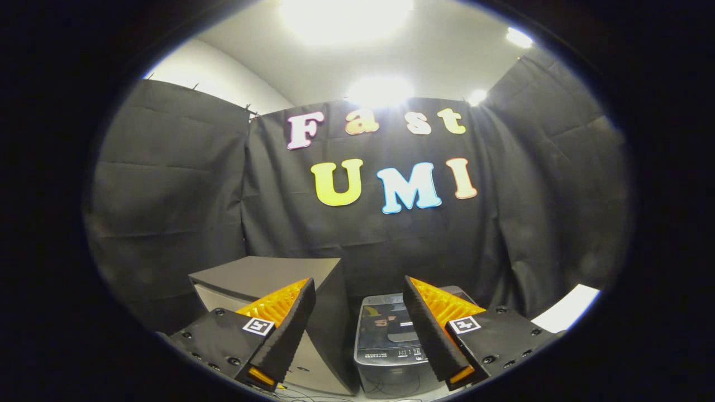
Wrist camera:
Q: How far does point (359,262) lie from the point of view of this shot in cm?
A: 105.0
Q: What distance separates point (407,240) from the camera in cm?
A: 104.6
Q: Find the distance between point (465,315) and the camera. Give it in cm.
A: 7.4
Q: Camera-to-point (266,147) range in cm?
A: 106.3
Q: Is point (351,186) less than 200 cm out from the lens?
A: Yes.
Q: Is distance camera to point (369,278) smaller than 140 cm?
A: Yes.
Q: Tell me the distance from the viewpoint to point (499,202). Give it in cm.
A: 95.9
